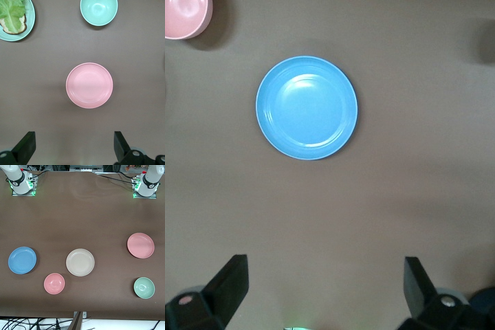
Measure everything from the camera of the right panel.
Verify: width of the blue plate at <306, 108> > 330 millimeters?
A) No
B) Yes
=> A
